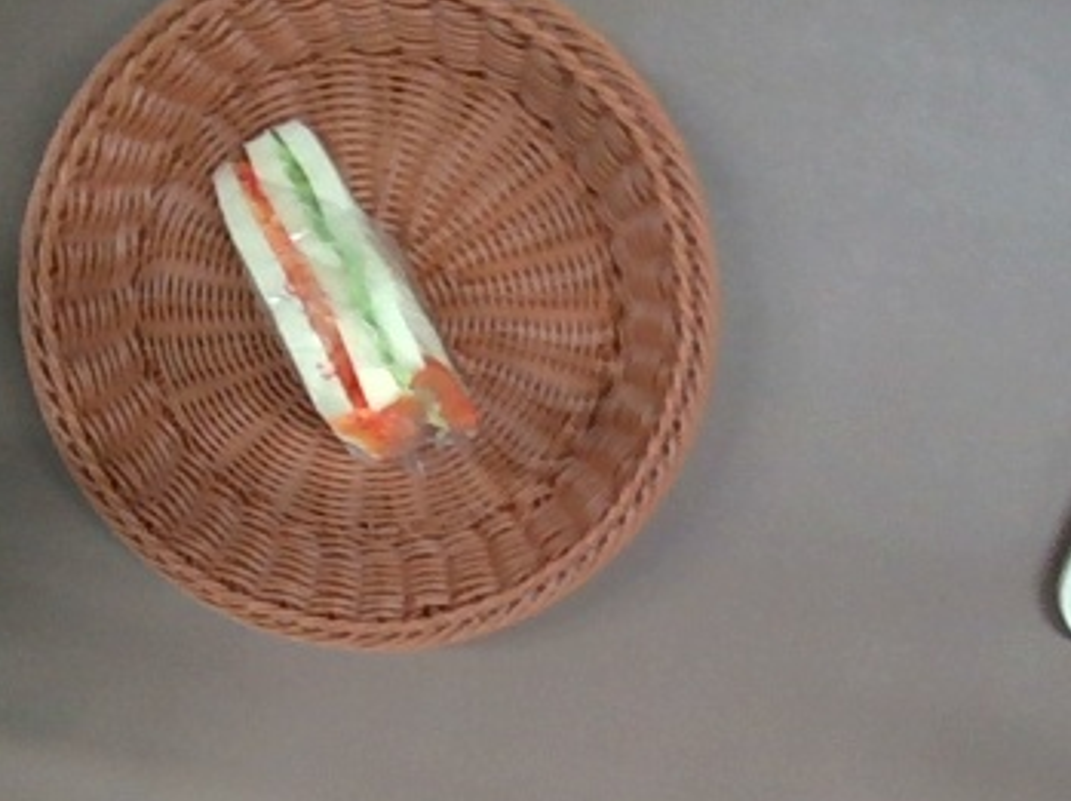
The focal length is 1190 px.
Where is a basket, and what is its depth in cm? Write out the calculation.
Location: (532, 397)
Endpoints: (19, 297), (713, 297)
Size in pixels = 713 - 19 = 694 px
Real size ~ 29.0 cm
Depth = focal length * real size / size in pixels = 1190 * 29.0 / 694 = 49.7 cm
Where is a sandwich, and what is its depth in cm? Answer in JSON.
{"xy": [339, 305], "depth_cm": 45.0}
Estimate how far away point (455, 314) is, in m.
0.531
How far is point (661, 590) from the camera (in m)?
0.589
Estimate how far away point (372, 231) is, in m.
0.477
